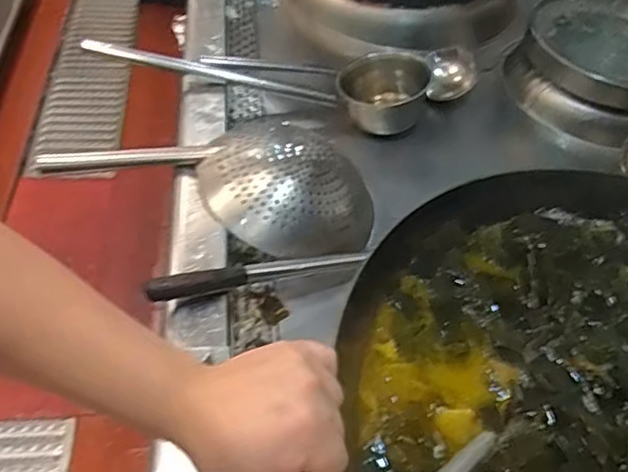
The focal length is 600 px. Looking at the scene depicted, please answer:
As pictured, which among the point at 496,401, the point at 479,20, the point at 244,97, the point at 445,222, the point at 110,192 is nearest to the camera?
the point at 496,401

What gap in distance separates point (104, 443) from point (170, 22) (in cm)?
189.8

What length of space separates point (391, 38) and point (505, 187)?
758 mm

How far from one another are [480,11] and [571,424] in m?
0.955

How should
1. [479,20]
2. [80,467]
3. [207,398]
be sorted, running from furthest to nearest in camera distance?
[80,467] > [479,20] > [207,398]

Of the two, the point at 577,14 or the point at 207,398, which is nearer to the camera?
the point at 207,398

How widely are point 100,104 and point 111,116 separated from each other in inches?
2.39

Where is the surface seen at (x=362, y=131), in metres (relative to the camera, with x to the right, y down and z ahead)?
(0.086, -0.183, 1.046)

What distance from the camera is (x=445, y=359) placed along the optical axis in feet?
1.728

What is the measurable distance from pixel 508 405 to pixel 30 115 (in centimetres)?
210.3

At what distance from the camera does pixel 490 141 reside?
122.6 centimetres

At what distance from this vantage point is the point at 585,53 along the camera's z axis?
112.7 centimetres

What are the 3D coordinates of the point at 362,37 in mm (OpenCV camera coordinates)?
(104, -430, 1297)

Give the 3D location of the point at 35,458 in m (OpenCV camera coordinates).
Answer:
(-0.630, 0.504, 1.355)

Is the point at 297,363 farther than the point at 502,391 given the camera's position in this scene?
No

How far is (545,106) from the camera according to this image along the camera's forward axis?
3.665 feet

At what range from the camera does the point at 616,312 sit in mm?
582

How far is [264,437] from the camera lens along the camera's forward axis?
1.086 ft

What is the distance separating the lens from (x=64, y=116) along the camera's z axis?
85.46 inches

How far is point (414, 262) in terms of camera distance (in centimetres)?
59.2

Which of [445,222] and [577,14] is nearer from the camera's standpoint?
[445,222]

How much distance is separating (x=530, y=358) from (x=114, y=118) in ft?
6.579

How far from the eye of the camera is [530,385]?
51.3cm
